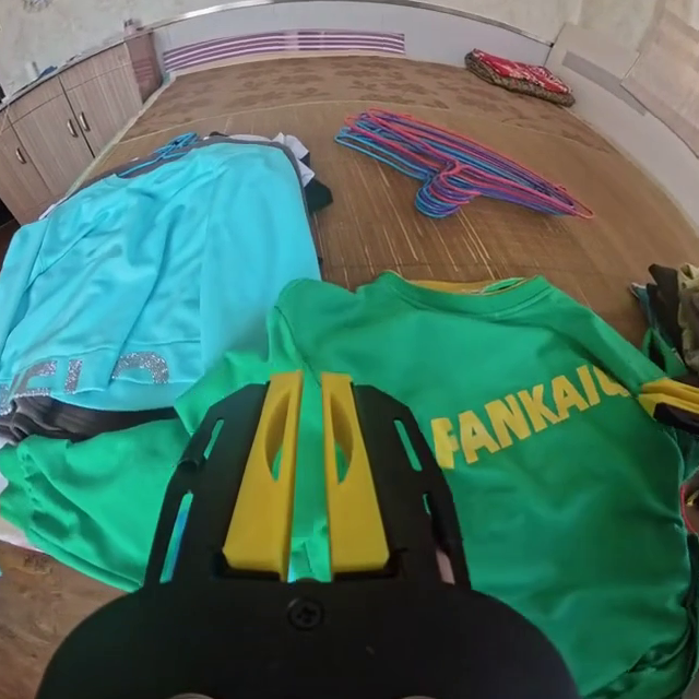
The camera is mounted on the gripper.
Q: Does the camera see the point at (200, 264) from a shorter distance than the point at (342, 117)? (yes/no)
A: Yes.
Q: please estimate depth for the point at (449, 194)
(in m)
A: About 0.450 meters.
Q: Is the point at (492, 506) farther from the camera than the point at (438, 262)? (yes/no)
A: No.
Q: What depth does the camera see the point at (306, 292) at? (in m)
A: About 0.308 meters.
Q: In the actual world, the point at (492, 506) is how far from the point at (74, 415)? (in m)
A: About 0.473 meters.
